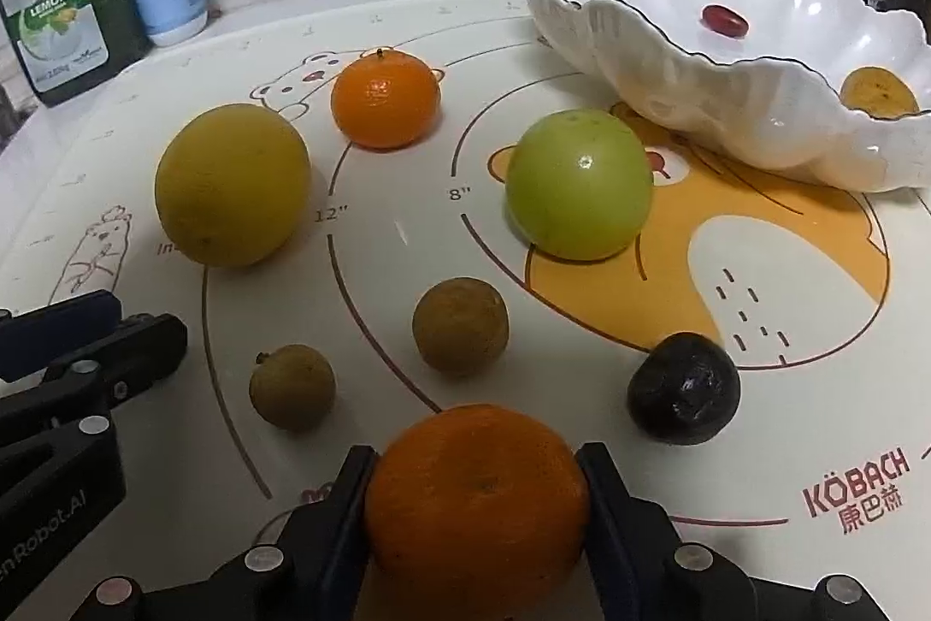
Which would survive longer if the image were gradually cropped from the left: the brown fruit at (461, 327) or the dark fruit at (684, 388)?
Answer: The dark fruit
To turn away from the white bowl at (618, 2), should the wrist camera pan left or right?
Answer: Left
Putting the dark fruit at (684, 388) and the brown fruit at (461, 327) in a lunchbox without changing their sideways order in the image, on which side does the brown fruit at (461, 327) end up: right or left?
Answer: Left
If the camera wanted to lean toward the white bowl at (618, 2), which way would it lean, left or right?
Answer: Right
